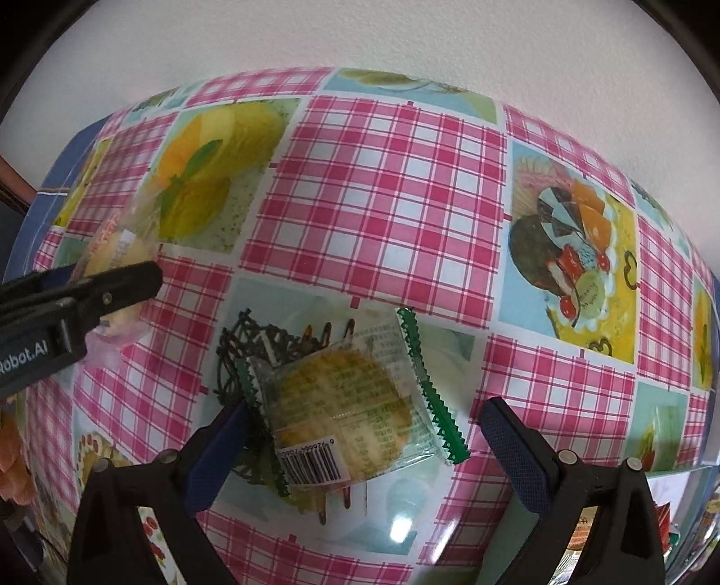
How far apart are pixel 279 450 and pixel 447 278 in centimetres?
10.2

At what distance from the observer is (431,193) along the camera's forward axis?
0.420 ft

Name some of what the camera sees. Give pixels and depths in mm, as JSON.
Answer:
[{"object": "green-edged biscuit packet", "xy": [345, 404], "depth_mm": 93}]

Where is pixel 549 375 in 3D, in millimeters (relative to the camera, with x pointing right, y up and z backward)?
(93, -30, -115)

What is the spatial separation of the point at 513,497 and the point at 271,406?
0.122 metres

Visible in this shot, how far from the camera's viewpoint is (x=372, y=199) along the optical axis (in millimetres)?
128

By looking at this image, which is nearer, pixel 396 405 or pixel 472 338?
pixel 396 405

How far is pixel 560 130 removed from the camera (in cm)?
13.5

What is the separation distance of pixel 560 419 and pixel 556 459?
2.61 inches

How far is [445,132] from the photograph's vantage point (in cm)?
13.2

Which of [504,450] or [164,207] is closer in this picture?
[504,450]

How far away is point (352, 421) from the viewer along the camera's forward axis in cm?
9.2

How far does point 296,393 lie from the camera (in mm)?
95

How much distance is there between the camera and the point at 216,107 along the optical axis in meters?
0.143

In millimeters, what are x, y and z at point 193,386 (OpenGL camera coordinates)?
(-84, -34, -114)

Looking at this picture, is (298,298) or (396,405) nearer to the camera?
(396,405)

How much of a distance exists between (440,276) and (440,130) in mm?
91

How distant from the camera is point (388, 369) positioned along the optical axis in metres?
0.098
